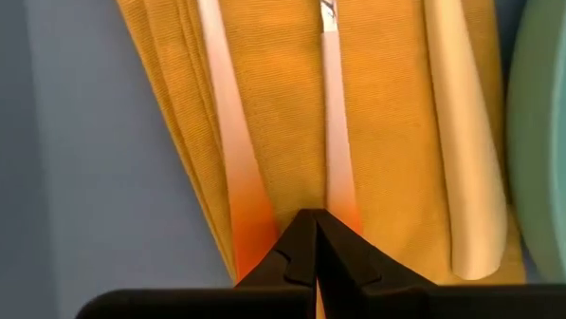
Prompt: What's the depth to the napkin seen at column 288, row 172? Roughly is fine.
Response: Close to 11 centimetres.

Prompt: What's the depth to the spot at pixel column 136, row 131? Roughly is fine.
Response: Close to 10 centimetres.

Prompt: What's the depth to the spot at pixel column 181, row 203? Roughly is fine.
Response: Close to 11 centimetres.

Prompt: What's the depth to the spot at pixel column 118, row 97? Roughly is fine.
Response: Close to 10 centimetres.

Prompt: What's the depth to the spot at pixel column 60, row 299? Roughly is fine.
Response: Close to 10 centimetres.

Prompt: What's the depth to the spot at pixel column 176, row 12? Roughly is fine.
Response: Close to 9 centimetres.

